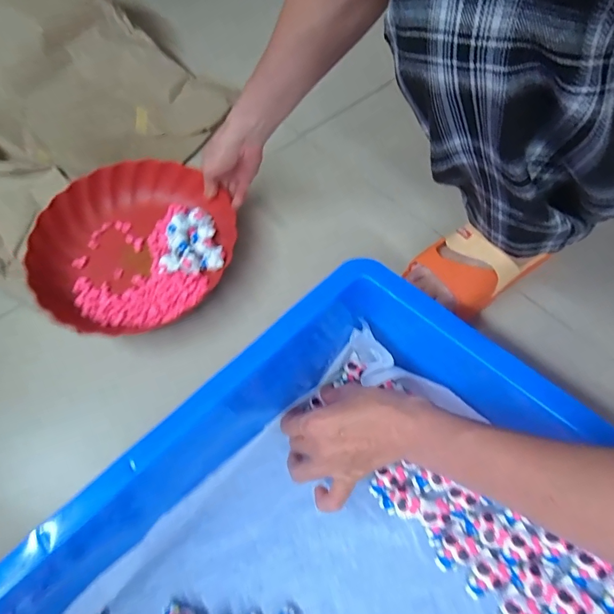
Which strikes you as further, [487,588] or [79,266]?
[79,266]

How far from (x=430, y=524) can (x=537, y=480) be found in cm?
15.1

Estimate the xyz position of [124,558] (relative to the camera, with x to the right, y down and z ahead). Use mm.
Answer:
(-141, 194, 319)

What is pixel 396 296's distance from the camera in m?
0.33

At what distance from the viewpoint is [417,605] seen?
1.100 ft

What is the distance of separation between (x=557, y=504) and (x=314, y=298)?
0.661 ft

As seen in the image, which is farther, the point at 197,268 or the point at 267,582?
the point at 197,268

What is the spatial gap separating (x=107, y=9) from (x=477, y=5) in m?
0.82

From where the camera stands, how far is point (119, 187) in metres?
0.55

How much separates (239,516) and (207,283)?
270 mm

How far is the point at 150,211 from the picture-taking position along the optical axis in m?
0.56

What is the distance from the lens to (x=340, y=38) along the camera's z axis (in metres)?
0.38

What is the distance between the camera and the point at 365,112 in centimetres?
68.1

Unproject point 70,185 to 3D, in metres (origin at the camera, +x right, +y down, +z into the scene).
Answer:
(-0.303, -0.156, 0.529)

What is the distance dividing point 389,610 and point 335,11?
50.3 cm

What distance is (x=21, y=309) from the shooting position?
1.721 ft

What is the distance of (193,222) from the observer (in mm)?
544

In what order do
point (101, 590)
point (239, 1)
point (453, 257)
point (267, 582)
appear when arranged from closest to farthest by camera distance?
point (101, 590) → point (267, 582) → point (453, 257) → point (239, 1)

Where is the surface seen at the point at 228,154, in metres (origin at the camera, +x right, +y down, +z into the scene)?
(-0.091, -0.177, 0.477)

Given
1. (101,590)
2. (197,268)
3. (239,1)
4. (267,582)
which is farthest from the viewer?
(239,1)

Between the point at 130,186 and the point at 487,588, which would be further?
the point at 130,186

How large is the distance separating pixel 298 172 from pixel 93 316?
14.37 inches

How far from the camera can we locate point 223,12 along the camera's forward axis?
120.6cm
